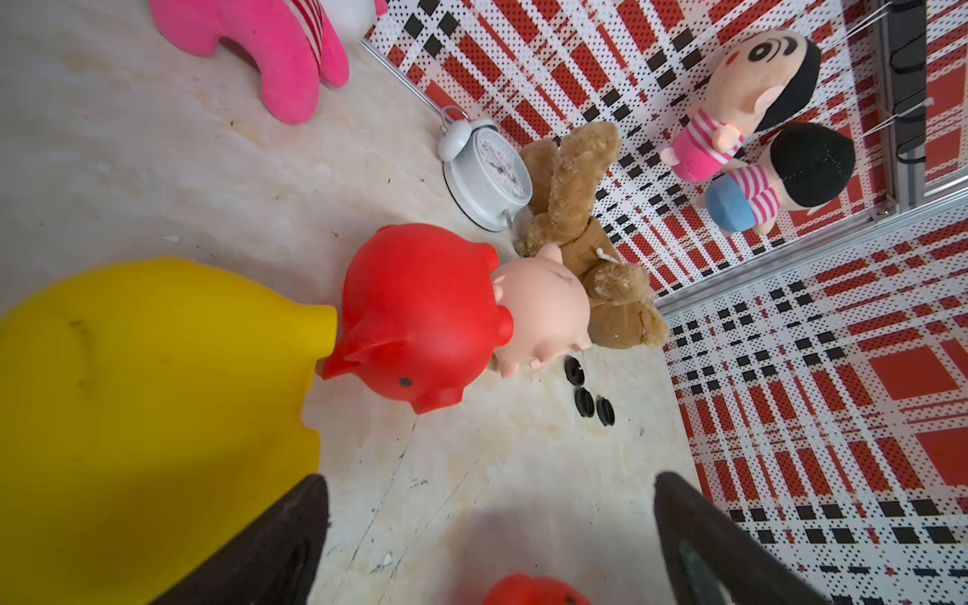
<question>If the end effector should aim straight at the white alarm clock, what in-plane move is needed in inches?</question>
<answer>Approximately 0.3 in right and 1.3 in up.</answer>
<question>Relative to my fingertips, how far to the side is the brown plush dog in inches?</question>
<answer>4.5 in right, roughly.</answer>
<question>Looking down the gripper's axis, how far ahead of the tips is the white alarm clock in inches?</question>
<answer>Roughly 14.7 in ahead of the tips.</answer>
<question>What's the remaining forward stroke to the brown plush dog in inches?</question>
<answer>Around 13.8 in to go.</answer>
